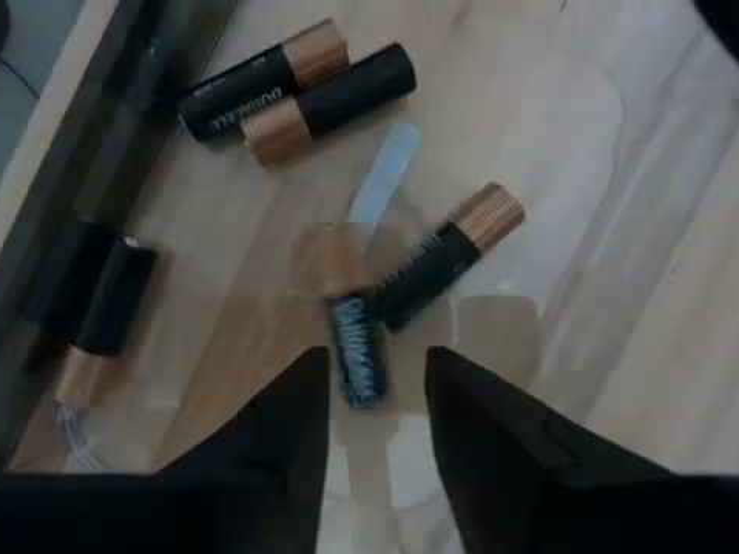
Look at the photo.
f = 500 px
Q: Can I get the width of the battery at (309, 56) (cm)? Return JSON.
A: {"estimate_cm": 1.3}
